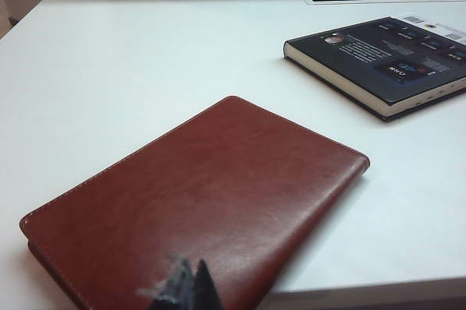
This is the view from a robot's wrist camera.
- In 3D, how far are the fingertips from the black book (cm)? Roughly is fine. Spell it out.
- thirty-nine centimetres
